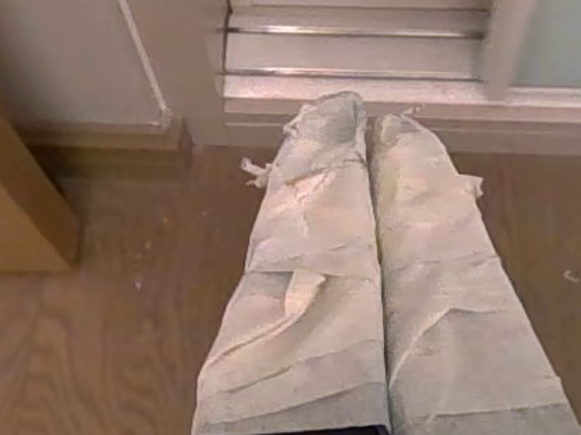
[request] What's nearer the camera in this picture, pixel (13,57) or the metal bottom track near (357,45)?
[reply] Pixel (13,57), I think.
[request] So how far away from us is pixel (40,268) in this picture? Report lengths in inches.
[reply] 29.3 inches.
[request] how far away is pixel (140,63) from the camera in this shot
Report lengths in inches.
[reply] Depth: 26.3 inches.
[request] How far apart, point to point, are the metal bottom track near (357,45) and pixel (140,63)? Report lengths in inches.
[reply] Estimated: 7.7 inches.
[request] Could you work out the distance between pixel (40,268) and pixel (562,191)? Report lengths in inches.
[reply] Roughly 17.4 inches.
[request] What's the camera's distance to pixel (45,180)? Report lengths in inches.
[reply] About 26.5 inches from the camera.
